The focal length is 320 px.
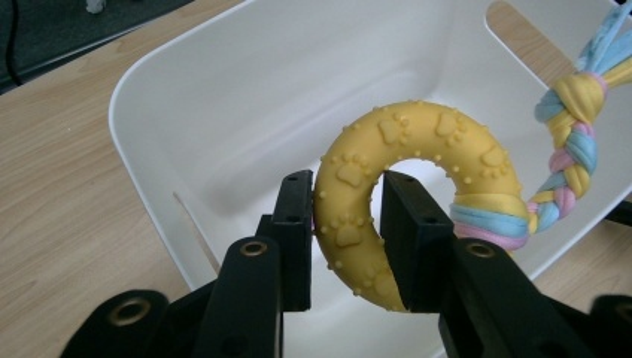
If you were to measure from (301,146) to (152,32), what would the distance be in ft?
0.682

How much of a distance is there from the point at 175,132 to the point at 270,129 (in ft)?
0.314

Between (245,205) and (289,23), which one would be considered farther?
(245,205)

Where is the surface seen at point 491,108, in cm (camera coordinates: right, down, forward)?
(15.6, -6.2, 28.4)

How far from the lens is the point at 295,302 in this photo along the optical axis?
8.0 centimetres

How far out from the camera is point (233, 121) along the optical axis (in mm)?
242

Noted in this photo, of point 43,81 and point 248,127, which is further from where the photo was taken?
point 43,81

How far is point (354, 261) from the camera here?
9.1 centimetres

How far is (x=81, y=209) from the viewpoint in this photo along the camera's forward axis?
27.8 cm

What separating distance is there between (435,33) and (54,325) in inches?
15.53

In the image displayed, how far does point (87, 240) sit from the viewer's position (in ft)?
0.888

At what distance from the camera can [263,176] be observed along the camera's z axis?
284mm

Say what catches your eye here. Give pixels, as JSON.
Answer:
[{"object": "yellow ring toy", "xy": [419, 132]}]

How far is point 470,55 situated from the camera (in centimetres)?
27.5

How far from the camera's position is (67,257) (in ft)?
0.872

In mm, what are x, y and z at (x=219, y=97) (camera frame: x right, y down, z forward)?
(-62, -53, 210)

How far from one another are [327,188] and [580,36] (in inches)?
8.66

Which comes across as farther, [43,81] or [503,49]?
[43,81]
